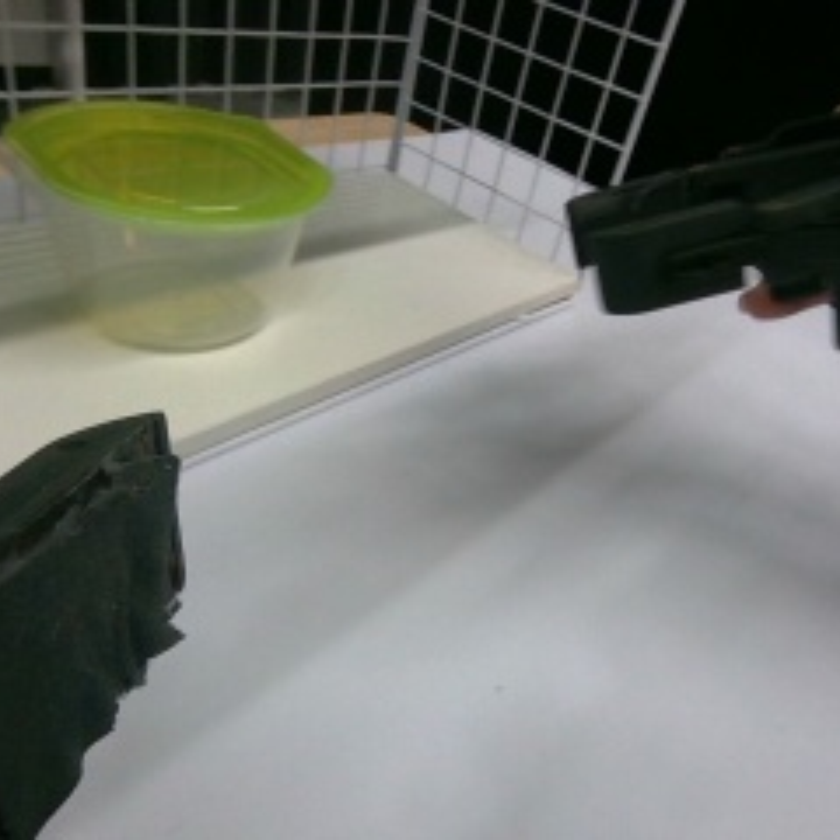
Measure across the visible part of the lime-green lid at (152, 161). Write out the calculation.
Actual span: about 10.6 cm
Edge pixels: (10, 147), (330, 179)
Apparent span = sqrt((330 - 10)^2 + (179 - 147)^2) = 322 px
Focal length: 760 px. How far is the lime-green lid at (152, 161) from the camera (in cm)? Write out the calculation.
Depth = focal length * actual span / apparent span = 760 * 10.6 / 322 = 25.0 cm
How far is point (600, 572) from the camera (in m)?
0.271
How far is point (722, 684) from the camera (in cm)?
24.4
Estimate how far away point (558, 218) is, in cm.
52.2
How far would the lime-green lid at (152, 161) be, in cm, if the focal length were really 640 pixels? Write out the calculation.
Depth = focal length * actual span / apparent span = 640 * 10.6 / 322 = 21.1 cm
